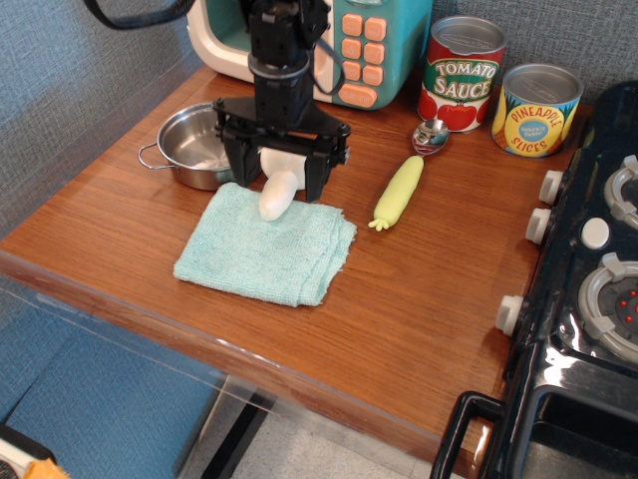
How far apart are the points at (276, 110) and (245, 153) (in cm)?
5.5
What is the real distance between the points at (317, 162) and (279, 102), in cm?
5.0
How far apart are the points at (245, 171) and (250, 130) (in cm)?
3.4
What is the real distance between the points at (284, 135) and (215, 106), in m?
0.053
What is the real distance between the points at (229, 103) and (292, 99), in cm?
5.9
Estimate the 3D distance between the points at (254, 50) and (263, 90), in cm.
2.8
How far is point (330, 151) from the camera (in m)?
0.431
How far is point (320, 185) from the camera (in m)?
0.443
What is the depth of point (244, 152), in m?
0.451
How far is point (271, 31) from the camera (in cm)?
37.0
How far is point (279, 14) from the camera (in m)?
0.366
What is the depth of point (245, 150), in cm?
45.2
